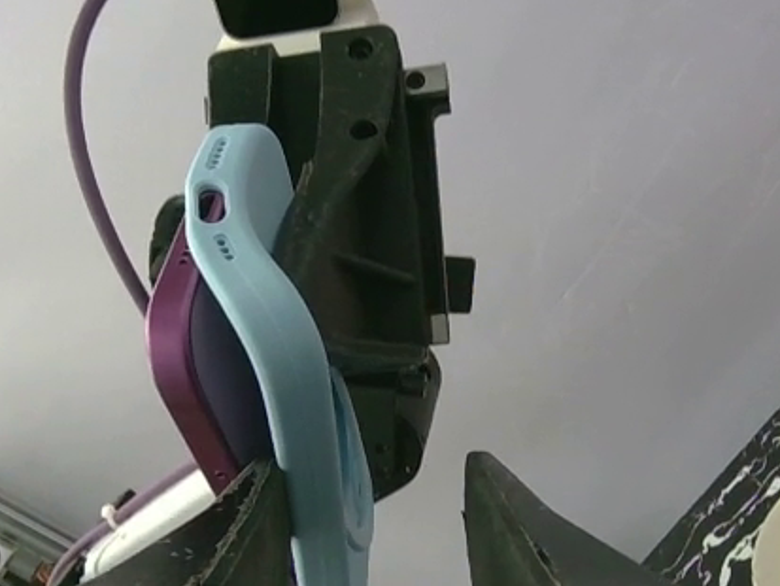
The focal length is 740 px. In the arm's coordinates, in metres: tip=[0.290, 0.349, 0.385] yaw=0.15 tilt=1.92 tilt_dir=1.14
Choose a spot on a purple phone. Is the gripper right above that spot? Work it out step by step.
Purple phone: pixel (206, 386)
Spot straight below the gripper: (380, 463)
Gap right in the picture ≈ -0.001 m
Gap up in the picture ≈ -0.010 m, after correcting for the viewing angle (in raw pixels, the point is above the landing spot)
Picture right, in the arm's axes = (cos(yaw), sin(yaw)) = (cos(0.15), sin(0.15)) = (0.989, 0.149)
Picture up, in the arm's axes = (-sin(yaw), cos(yaw)) = (-0.149, 0.989)
Move = gap right × picture right + gap up × picture up = -0.001 × (0.989, 0.149) + (-0.010) × (-0.149, 0.989) = (0.001, -0.010) m
Goal = tip + move = (0.290, 0.349) + (0.001, -0.010) = (0.291, 0.339) m
Distance to move = √(0.001² + (-0.010)²) = 0.010 m
Lined up (within 0.02 m)? 0.010 < 0.02, so yes
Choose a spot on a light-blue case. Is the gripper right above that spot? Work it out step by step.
Light-blue case: pixel (240, 159)
Spot straight below the gripper: (380, 463)
Gap right in the picture ≈ 0.035 m, after correcting for the viewing angle (in raw pixels, the point is left of the landing spot)
Gap up in the picture ≈ 0.014 m
Picture right, in the arm's axes = (cos(yaw), sin(yaw)) = (cos(0.15), sin(0.15)) = (0.989, 0.149)
Picture up, in the arm's axes = (-sin(yaw), cos(yaw)) = (-0.149, 0.989)
Move = gap right × picture right + gap up × picture up = 0.035 × (0.989, 0.149) + 0.014 × (-0.149, 0.989) = (0.033, 0.019) m
Goal = tip + move = (0.290, 0.349) + (0.033, 0.019) = (0.323, 0.368) m
Distance to move = √(0.033² + 0.019²) = 0.038 m
Lined up (within 0.02 m)? 0.038 ≥ 0.02, so no
